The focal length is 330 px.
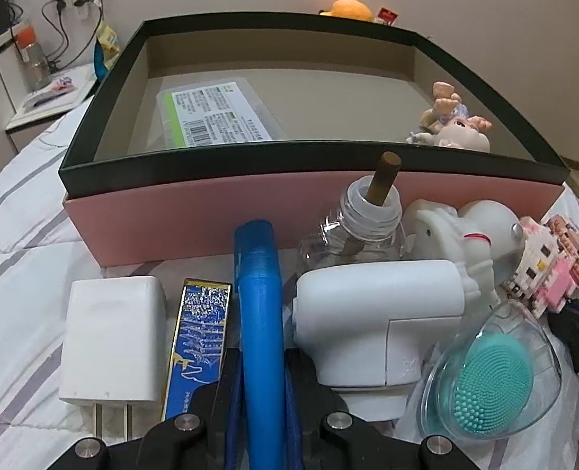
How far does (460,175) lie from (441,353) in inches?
3.11

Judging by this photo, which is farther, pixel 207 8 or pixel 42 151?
pixel 207 8

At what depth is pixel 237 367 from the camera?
3.90 inches

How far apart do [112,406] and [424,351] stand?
11.2 cm

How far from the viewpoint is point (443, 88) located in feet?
0.660

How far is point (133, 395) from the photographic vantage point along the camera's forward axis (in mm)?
88

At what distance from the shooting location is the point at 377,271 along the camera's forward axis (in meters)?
0.098

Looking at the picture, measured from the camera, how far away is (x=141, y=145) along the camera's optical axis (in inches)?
7.51

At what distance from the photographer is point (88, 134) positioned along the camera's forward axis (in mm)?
123

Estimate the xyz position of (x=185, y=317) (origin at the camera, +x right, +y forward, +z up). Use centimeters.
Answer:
(-3.9, 11.4, -3.0)

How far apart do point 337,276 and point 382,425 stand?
6.2 centimetres

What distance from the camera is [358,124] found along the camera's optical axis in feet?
0.754

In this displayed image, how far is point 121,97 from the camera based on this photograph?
17.2cm

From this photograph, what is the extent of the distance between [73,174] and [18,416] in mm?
103

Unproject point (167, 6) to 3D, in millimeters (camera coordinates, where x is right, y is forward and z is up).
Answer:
(-406, 907, 845)

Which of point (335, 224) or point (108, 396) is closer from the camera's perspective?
point (108, 396)

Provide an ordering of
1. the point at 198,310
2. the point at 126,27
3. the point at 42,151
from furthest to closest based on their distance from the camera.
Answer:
the point at 126,27 > the point at 42,151 > the point at 198,310

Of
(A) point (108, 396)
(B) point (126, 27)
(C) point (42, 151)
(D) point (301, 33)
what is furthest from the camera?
(B) point (126, 27)

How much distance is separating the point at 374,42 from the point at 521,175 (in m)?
0.227

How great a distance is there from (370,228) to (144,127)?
6.83 inches

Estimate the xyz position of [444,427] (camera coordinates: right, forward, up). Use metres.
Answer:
(0.061, 0.097, -0.070)

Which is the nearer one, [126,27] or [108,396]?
[108,396]

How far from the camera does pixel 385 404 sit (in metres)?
0.090
